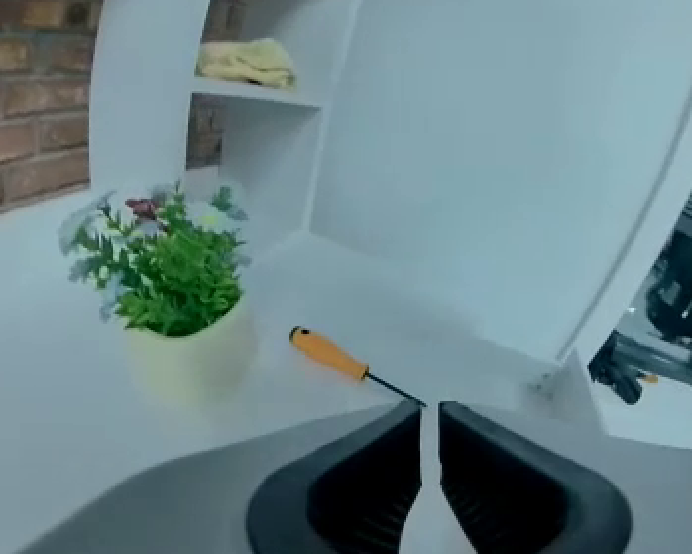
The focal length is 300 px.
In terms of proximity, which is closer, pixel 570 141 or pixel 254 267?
pixel 254 267

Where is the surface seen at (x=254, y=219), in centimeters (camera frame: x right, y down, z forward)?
(-17.8, -10.8, 58.5)

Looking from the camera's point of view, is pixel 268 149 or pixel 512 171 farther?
pixel 512 171

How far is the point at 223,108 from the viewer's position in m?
0.579

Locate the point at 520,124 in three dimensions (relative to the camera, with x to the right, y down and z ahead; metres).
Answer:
(0.395, -0.365, 0.568)

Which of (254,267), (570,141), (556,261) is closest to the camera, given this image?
(254,267)

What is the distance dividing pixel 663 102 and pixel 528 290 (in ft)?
2.037

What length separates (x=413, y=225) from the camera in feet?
2.604

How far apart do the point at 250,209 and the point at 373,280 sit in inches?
11.50

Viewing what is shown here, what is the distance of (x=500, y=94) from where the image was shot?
56.1 centimetres

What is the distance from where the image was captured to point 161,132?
27.4 centimetres

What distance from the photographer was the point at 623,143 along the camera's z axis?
46.8 cm

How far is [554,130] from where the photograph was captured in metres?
0.536

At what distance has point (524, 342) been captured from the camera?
0.793 m

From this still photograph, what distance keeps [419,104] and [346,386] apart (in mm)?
663

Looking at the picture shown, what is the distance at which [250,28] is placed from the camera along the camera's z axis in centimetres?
45.4

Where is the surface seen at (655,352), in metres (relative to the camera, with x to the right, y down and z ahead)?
(1.342, 0.384, 0.870)

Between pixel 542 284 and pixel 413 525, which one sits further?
pixel 542 284

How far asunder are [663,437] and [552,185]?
1.043m

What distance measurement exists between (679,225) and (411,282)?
100.1 centimetres

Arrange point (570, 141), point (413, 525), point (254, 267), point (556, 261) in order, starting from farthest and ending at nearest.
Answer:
point (556, 261) → point (570, 141) → point (254, 267) → point (413, 525)

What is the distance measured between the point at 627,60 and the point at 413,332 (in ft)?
2.581

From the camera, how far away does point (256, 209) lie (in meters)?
0.596
